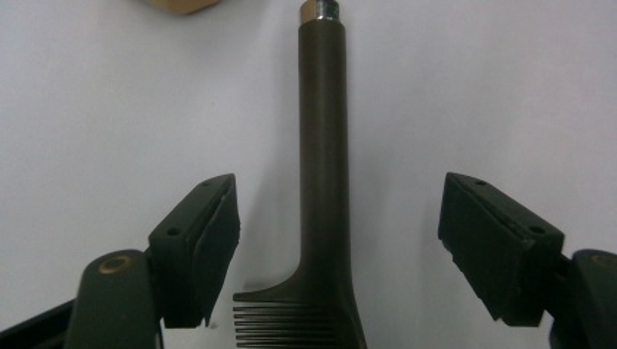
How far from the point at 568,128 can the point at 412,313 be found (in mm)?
102

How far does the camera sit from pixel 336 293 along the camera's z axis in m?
0.115

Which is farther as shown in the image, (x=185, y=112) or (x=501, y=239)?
(x=185, y=112)

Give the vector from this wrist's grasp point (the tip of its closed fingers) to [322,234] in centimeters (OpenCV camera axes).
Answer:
(-0.5, 1.6, 0.3)

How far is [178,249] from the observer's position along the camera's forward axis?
6.3 cm

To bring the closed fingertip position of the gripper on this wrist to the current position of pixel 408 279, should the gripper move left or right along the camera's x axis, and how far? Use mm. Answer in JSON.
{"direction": "right", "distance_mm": 30}

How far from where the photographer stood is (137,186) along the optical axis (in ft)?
0.429

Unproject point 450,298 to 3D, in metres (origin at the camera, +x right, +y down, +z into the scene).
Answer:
(0.058, 0.050, 0.126)

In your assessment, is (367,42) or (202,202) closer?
(202,202)

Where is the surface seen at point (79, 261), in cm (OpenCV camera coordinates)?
(-9.3, 3.6, 12.8)

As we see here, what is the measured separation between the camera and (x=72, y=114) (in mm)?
134

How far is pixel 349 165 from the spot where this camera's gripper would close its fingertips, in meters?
0.023

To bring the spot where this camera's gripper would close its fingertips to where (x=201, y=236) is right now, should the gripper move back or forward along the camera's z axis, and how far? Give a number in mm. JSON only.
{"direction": "back", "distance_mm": 43}

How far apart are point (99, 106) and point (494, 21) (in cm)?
17.6

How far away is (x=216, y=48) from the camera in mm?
137

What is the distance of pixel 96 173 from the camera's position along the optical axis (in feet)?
0.431

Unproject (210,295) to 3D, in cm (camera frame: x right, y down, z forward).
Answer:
(-2.3, 2.9, 7.4)

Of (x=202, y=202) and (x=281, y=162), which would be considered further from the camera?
(x=281, y=162)

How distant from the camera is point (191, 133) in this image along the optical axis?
0.436ft

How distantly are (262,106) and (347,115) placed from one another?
1.43 inches

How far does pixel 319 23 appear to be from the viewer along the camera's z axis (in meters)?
0.118

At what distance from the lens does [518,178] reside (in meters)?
0.131

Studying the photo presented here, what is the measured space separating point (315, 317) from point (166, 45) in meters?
0.128

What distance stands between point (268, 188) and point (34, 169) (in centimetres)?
9.9

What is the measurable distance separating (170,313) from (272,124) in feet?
0.278
